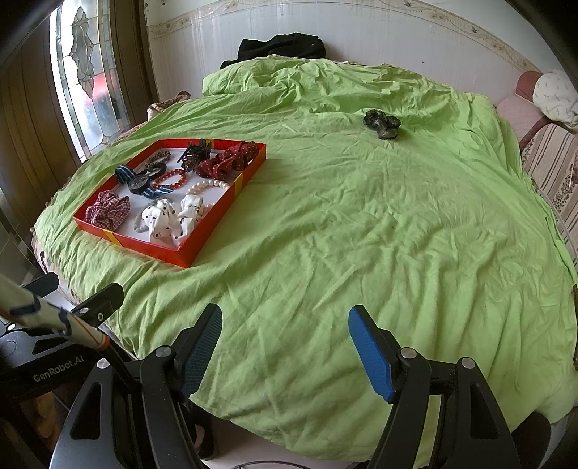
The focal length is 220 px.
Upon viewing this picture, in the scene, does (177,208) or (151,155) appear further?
(151,155)

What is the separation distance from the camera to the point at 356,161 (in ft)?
1.259

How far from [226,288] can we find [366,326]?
14.8cm

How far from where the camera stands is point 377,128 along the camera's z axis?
0.464 meters

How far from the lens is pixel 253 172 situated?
13.54 inches

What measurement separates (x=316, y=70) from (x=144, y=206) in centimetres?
62.8

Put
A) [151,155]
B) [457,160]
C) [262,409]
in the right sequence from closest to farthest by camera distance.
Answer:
1. [262,409]
2. [151,155]
3. [457,160]

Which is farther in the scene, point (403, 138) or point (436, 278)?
point (403, 138)

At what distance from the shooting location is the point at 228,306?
7.52 inches

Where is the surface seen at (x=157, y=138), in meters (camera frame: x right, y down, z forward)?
(-0.336, -0.254, 0.460)

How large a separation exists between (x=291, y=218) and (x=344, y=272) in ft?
0.316

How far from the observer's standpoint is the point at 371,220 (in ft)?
0.916

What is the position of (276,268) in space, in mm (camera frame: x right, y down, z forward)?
(-13, 34, 220)

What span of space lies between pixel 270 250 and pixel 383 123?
1.471 ft

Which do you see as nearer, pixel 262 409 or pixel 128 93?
pixel 262 409

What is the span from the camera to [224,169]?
30.4 centimetres

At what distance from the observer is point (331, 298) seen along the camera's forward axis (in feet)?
0.642

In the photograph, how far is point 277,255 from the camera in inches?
9.12

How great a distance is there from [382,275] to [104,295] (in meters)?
0.246

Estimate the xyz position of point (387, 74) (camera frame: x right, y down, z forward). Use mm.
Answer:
(301, -494, 496)

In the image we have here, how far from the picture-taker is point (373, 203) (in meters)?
0.305

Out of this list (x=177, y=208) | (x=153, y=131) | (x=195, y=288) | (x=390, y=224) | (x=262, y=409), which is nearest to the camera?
(x=262, y=409)

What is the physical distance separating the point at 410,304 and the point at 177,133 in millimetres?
594
